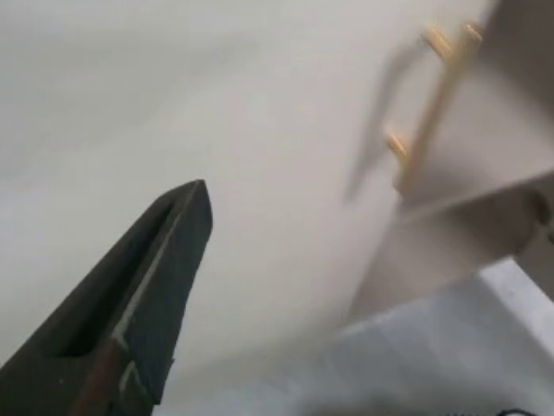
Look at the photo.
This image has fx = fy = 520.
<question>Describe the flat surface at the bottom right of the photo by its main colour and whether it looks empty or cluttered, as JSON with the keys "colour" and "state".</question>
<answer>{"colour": "grey", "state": "mostly empty"}</answer>
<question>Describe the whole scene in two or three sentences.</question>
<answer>A dark gripper finger reaches in from the lower left, in front of a plain pale surface. At the upper right, a gold-coloured bar handle is attached to what looks like a cabinet or drawer front, and it casts a soft shadow. A greyish surface runs along the bottom right, and the view is tilted and somewhat blurry.</answer>
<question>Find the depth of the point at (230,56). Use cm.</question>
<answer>22.2</answer>
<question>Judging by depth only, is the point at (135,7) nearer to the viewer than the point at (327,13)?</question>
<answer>yes</answer>
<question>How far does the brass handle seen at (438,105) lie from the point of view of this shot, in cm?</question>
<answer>30.5</answer>
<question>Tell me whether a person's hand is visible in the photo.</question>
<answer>No, there isn't one.</answer>
